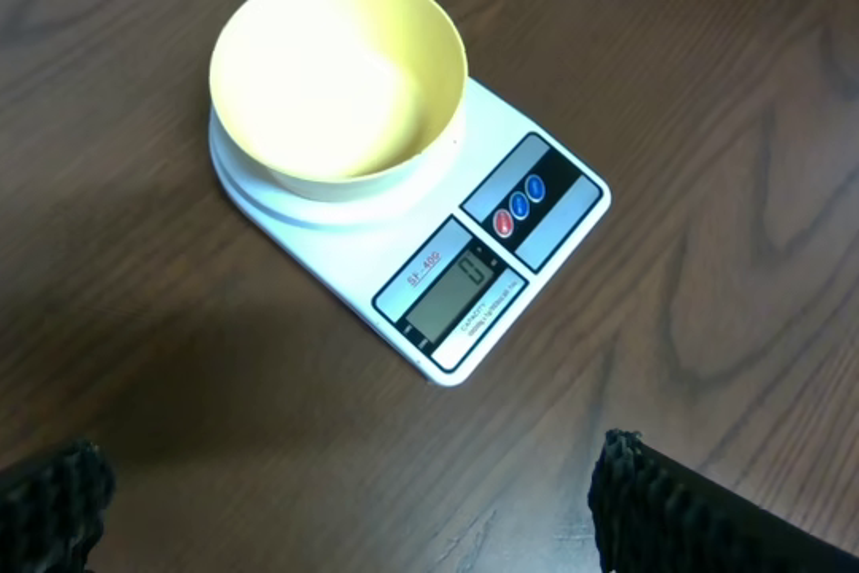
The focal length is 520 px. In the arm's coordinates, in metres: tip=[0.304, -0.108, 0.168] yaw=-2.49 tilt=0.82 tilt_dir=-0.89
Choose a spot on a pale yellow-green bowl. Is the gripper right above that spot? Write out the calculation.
Pale yellow-green bowl: pixel (339, 72)
Where the gripper would land: (361, 476)
Offset right in the image ≈ -0.014 m
Offset up in the image ≈ 0.208 m
Image right, in the arm's axes = (cos(yaw), sin(yaw)) = (cos(-2.49), sin(-2.49)) = (-0.795, -0.606)
Image up, in the arm's axes = (-sin(yaw), cos(yaw)) = (0.606, -0.795)
Move = offset right * image right + offset up * image up = -0.014 * (-0.795, -0.606) + 0.208 * (0.606, -0.795) = (0.137, -0.157) m
Goal = tip + move = (0.304, -0.108) + (0.137, -0.157) = (0.441, -0.265) m
Length of the move = sqrt(0.137^2 + (-0.157)^2) = 0.208 m
Lined up (within 0.02 m)? 0.208 >= 0.02, so no
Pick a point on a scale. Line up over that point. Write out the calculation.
Scale: pixel (438, 253)
Where the gripper would land: (361, 476)
Offset right in the image ≈ 0.039 m
Offset up in the image ≈ 0.111 m
Image right, in the arm's axes = (cos(yaw), sin(yaw)) = (cos(-2.49), sin(-2.49)) = (-0.795, -0.606)
Image up, in the arm's axes = (-sin(yaw), cos(yaw)) = (0.606, -0.795)
Move = offset right * image right + offset up * image up = 0.039 * (-0.795, -0.606) + 0.111 * (0.606, -0.795) = (0.036, -0.112) m
Goal = tip + move = (0.304, -0.108) + (0.036, -0.112) = (0.340, -0.220) m
Length of the move = sqrt(0.036^2 + (-0.112)^2) = 0.118 m
Lined up already (within 0.02 m)? 0.118 >= 0.02, so no
